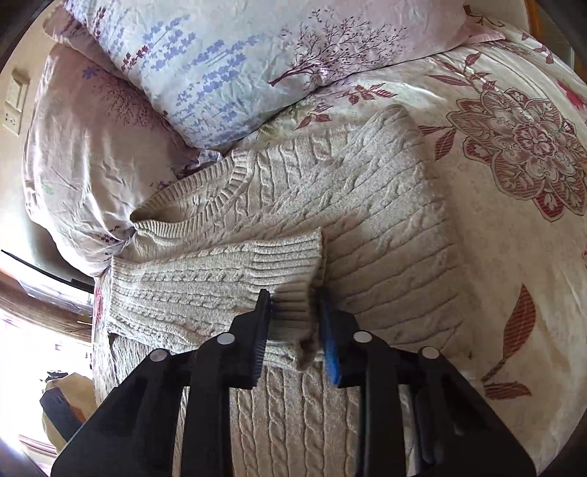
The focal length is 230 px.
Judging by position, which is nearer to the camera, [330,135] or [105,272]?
[330,135]

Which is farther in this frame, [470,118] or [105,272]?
[105,272]

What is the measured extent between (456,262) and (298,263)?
0.082 metres

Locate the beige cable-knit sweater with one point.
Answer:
(367, 220)

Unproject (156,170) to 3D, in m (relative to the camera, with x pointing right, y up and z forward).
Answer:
(-0.169, 0.085, 0.234)

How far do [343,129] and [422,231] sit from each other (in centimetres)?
10.4

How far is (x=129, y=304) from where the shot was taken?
225 mm

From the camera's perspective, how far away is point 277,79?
0.559 ft

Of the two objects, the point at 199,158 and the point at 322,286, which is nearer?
the point at 322,286

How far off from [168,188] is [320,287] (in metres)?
0.237

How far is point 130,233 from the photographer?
1.087 feet

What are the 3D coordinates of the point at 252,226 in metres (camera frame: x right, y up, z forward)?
(-0.031, 0.009, 0.171)

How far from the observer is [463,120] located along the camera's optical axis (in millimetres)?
113

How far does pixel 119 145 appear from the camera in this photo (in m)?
0.192

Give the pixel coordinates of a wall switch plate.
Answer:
(15,99)

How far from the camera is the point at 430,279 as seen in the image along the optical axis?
84 mm

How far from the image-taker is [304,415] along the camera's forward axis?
0.336 ft

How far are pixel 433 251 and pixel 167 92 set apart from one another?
26.0cm

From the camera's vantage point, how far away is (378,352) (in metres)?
0.066
